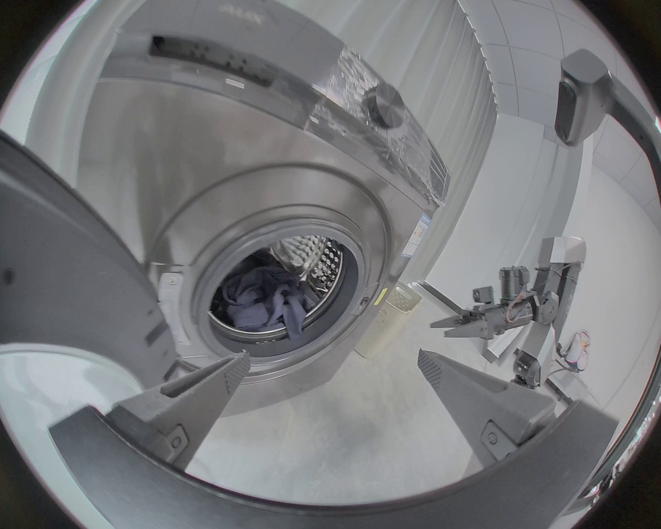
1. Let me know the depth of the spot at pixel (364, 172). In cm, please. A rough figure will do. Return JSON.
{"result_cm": 21}
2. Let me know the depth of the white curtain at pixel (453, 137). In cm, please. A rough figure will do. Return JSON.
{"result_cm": 112}
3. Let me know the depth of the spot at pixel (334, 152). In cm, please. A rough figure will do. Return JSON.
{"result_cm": 17}
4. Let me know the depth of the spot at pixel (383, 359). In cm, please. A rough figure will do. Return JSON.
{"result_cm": 90}
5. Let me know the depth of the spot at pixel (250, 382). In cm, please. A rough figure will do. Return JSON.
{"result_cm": 35}
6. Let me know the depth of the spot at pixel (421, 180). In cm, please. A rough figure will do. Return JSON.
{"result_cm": 27}
